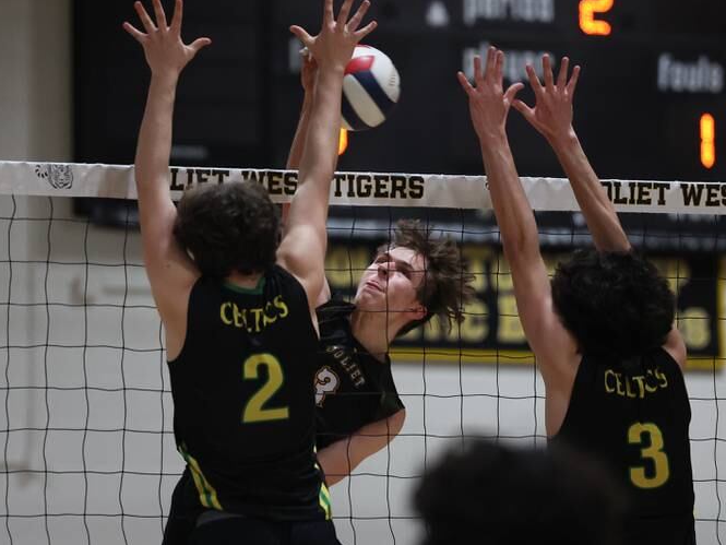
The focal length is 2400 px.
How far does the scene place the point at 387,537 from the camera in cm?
1358

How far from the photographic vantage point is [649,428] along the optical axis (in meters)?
5.76

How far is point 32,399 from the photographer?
1306cm

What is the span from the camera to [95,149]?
491 inches

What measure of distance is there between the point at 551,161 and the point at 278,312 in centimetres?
740

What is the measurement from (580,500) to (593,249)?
356cm

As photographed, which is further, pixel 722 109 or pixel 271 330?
pixel 722 109

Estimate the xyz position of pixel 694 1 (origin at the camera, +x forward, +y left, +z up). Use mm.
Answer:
(13465, -1864, 1521)

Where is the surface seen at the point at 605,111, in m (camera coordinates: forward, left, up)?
(13.16, -1.33, 0.88)

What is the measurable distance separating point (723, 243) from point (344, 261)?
2133 mm

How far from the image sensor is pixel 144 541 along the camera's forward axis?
43.0ft

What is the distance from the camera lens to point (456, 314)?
869 cm

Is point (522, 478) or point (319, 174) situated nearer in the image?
point (522, 478)

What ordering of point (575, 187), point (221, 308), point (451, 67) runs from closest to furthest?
point (221, 308) < point (575, 187) < point (451, 67)

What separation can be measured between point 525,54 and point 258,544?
25.4ft

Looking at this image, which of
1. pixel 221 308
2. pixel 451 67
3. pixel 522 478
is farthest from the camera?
pixel 451 67

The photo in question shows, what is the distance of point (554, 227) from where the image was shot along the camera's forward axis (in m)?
13.0

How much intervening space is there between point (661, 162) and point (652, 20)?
2.80 feet

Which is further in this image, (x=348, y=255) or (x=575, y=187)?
(x=348, y=255)

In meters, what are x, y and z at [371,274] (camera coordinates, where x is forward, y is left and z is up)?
(8.70, -0.03, -0.01)

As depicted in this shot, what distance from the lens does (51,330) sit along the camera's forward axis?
13167 millimetres

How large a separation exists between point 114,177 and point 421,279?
5.00ft

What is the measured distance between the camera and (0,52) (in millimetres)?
13426
